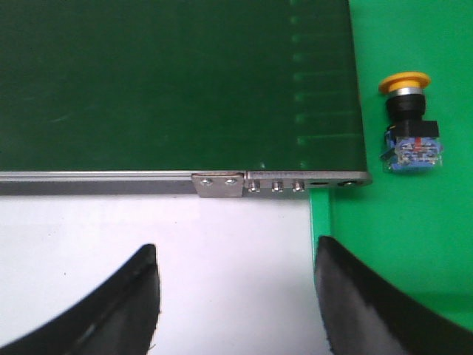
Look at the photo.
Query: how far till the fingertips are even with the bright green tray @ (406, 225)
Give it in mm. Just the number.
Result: 156
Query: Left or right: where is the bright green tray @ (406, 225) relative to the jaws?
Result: right
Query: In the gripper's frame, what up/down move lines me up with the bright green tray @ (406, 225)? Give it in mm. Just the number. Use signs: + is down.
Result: 71
